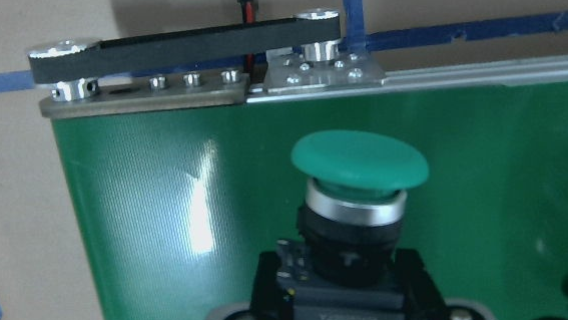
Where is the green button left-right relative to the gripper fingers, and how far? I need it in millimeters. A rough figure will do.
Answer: right by 3
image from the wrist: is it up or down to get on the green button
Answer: up
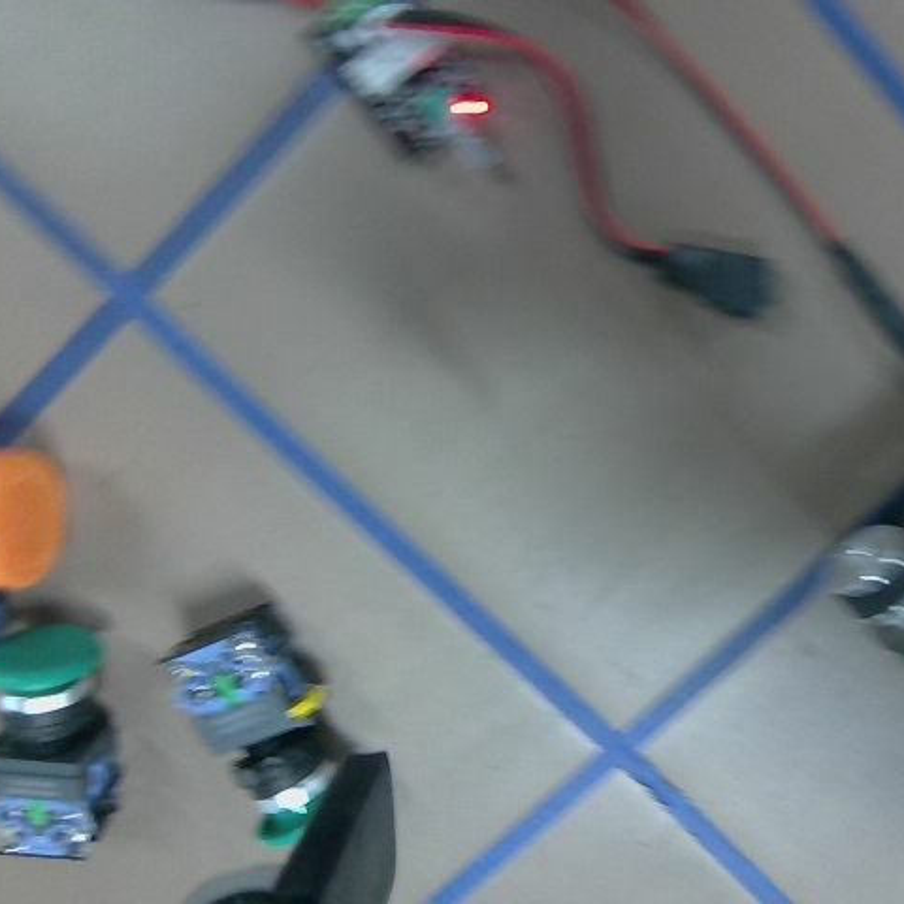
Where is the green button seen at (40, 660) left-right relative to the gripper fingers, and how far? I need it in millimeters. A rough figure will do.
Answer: left by 199
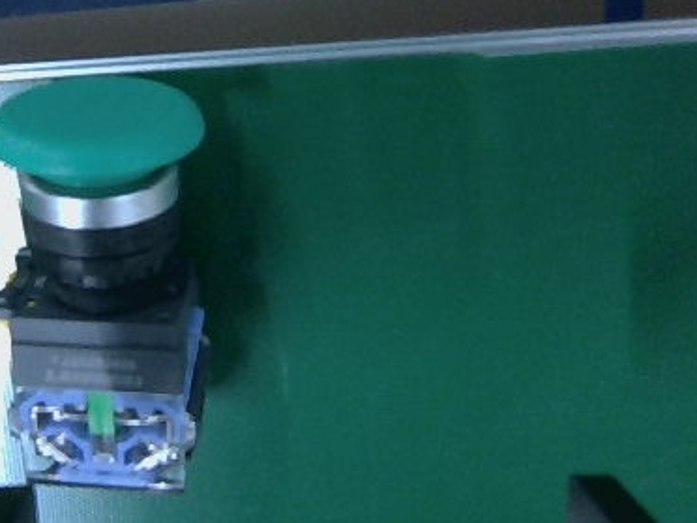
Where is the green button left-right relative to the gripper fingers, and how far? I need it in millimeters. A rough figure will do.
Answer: left by 37
